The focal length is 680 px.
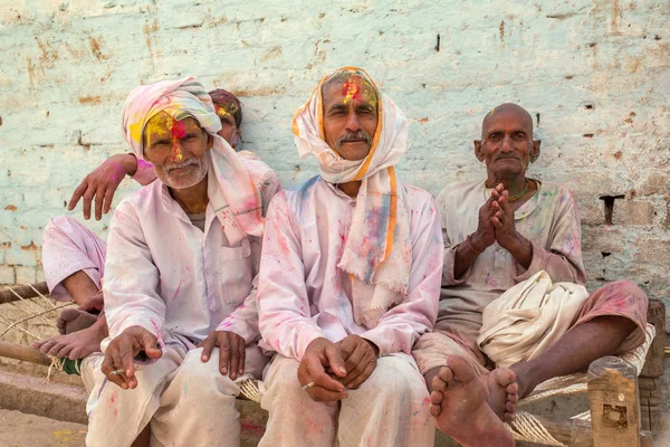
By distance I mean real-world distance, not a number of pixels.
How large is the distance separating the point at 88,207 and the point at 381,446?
1.92 metres

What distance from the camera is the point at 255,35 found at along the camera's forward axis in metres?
4.41

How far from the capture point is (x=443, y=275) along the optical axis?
11.0 feet

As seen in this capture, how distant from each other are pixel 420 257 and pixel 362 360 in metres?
0.65

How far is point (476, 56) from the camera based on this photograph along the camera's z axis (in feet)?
12.6

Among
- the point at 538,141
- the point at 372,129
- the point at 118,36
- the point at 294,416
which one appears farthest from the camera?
the point at 118,36

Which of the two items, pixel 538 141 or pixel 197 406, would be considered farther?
pixel 538 141

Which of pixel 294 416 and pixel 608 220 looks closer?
pixel 294 416

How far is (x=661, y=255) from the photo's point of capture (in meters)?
3.57

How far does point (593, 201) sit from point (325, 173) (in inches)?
62.1

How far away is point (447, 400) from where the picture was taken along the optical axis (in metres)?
2.18

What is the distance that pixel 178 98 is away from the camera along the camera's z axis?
10.2 feet

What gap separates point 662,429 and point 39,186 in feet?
14.8

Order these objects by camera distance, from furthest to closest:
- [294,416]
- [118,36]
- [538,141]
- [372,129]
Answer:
[118,36], [538,141], [372,129], [294,416]

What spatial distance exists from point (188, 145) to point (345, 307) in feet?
3.33

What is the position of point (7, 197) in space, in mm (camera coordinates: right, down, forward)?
(-2588, -207, 5379)

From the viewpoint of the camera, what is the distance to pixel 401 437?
2434mm

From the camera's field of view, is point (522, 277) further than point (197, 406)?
Yes

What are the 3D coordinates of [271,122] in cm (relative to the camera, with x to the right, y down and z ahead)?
(-41, -66, 443)

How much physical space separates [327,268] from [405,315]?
393mm

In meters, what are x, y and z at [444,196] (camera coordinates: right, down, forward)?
(0.59, -0.15, 3.65)

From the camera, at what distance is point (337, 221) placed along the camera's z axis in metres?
2.96

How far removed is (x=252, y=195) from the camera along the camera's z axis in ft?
10.4
